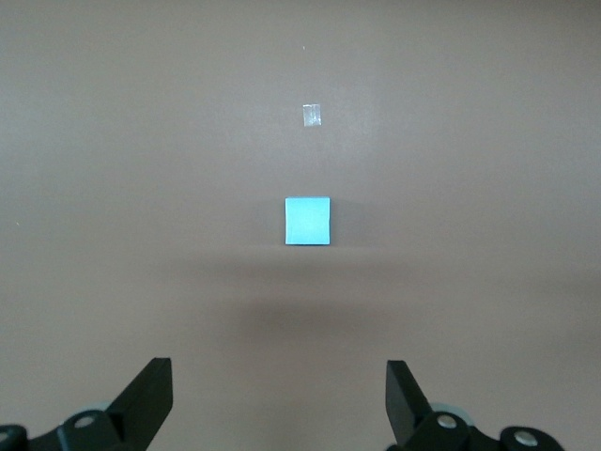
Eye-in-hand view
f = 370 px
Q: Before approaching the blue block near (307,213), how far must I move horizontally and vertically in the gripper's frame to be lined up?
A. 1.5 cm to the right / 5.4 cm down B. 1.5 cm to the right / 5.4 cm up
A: B. 1.5 cm to the right / 5.4 cm up
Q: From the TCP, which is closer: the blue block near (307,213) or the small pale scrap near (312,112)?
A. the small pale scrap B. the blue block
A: B. the blue block
